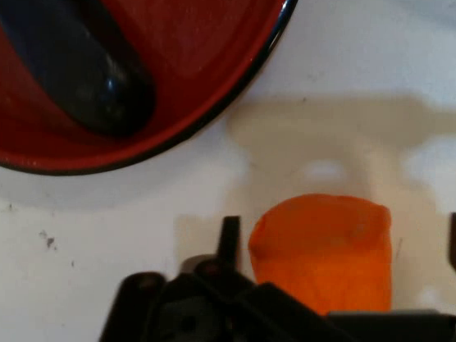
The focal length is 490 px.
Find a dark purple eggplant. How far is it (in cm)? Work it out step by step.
Position in the image: (68, 55)
Edges: (26, 66), (106, 9)
Apparent size = √((106 − 26)² + (66 − 9)²) = 98 px
True size ≈ 4.5 cm
Depth = focal length × true size / apparent size = 490 × 4.5 / 98 = 22.5 cm
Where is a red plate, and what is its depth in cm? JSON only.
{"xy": [194, 29], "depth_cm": 24.2}
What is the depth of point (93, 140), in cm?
23.6
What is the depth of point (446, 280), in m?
0.23
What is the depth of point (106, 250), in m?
0.26
